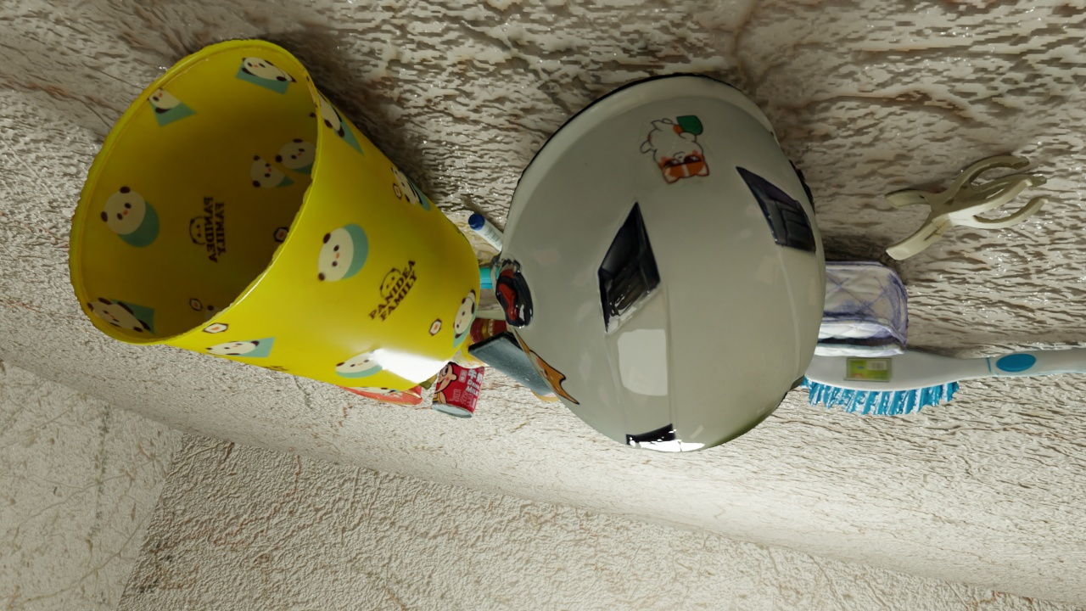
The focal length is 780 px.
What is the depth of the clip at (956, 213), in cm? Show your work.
Opposite edges: (885, 250), (1046, 199)
Actual size ≈ 11.3 cm
Apparent size = √((1046 - 885)² + (250 - 199)²) = 169 px
Depth = focal length × actual size / apparent size = 780 × 11.3 / 169 = 52.2 cm
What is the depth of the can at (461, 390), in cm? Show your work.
Opposite edges: (462, 366), (449, 415)
Actual size ≈ 7.6 cm
Apparent size = √((462 - 449)² + (415 - 366)²) = 51 px
Depth = focal length × actual size / apparent size = 780 × 7.6 / 51 = 116.2 cm
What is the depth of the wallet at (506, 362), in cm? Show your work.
Opposite edges: (470, 347), (554, 395)
Actual size ≈ 11.6 cm
Apparent size = √((554 - 470)² + (395 - 347)²) = 97 px
Depth = focal length × actual size / apparent size = 780 × 11.6 / 97 = 93.3 cm
